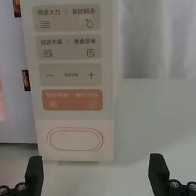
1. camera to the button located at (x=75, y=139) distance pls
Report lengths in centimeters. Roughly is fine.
28 centimeters
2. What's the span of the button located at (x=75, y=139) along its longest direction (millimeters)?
57 millimeters
